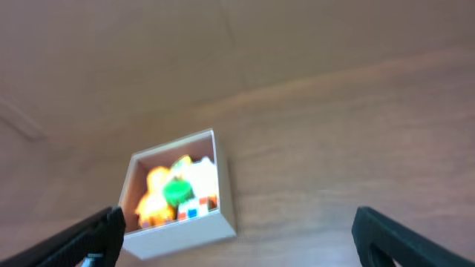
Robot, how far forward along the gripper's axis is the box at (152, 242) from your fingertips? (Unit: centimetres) Roughly 21.9 centimetres
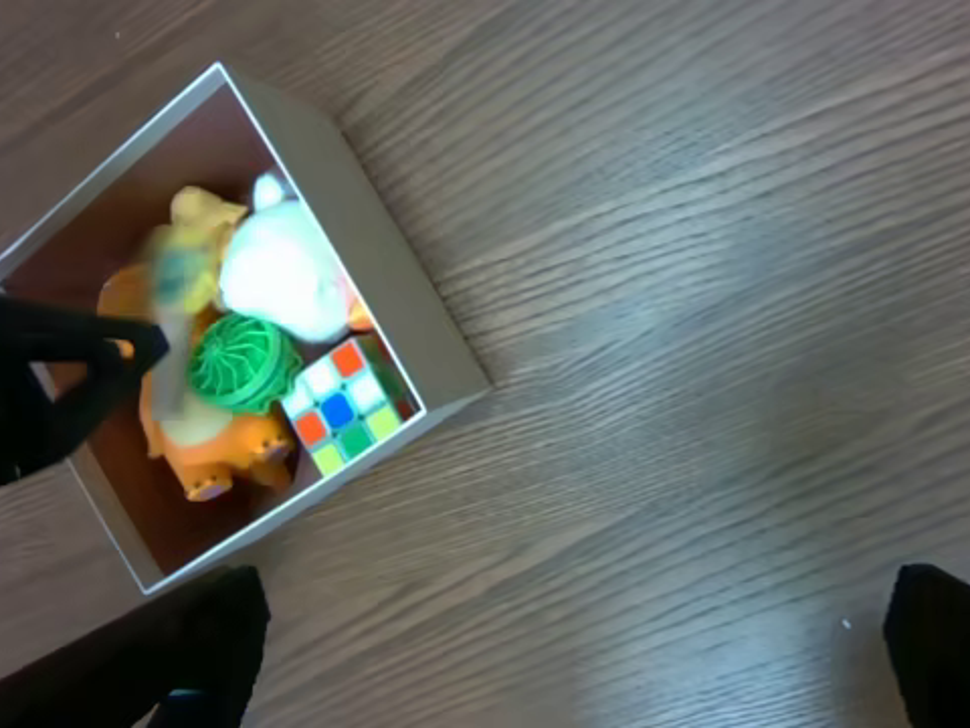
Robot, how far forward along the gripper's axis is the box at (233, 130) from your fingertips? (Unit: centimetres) Roughly 28.9 centimetres
